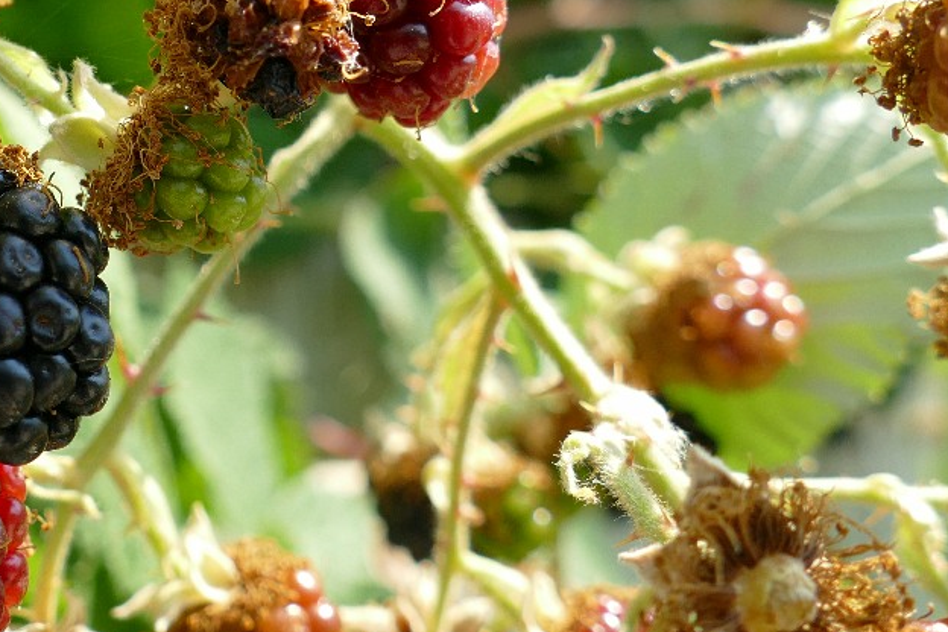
Relative to the camera, the hairy stem near (652, 90) sits at a depth of 5.3 in.
From the viewpoint of this photo, the green bramble stem near (172, 330) is 5.3 in away.
The Euclidean distance from the hairy stem near (652, 90) to the green bramble stem near (172, 330) measures 1.5 in.
The straight-line distance between the surface at (26, 348) and the surface at (93, 211) is 0.4 in.
The estimated depth of the surface at (26, 348) from the camera is 4.6 in.
Relative to the camera, the surface at (93, 211) sits at a depth of 4.8 in.
